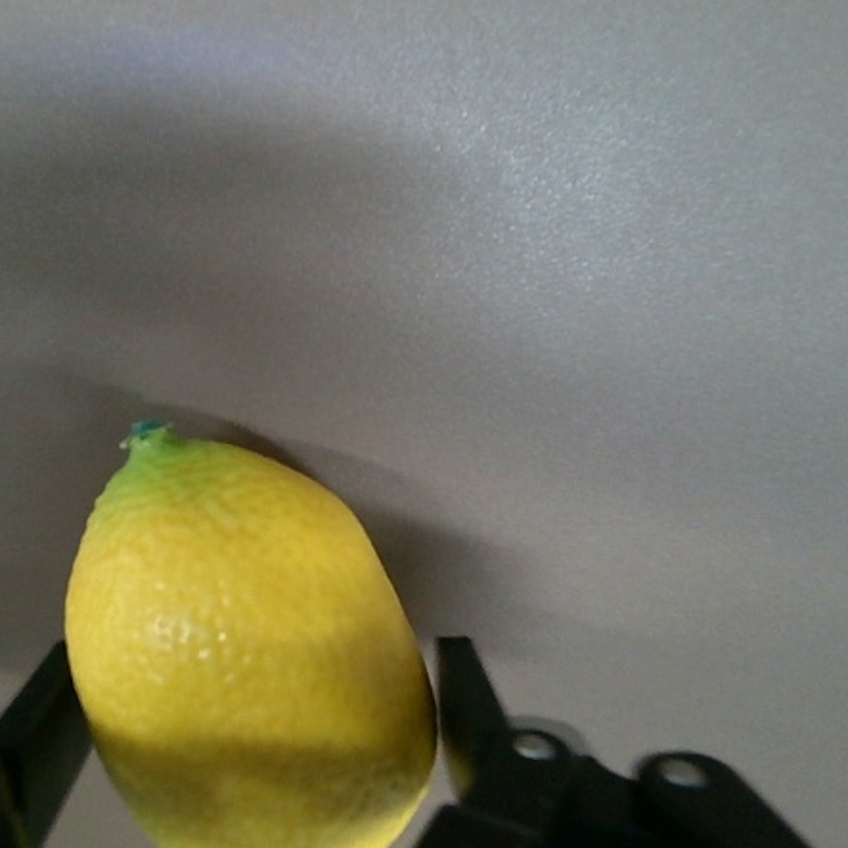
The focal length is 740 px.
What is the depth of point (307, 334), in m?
0.15
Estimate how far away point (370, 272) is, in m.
0.15
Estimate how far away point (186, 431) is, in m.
0.16
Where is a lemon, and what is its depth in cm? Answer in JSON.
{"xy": [244, 655], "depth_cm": 11.5}
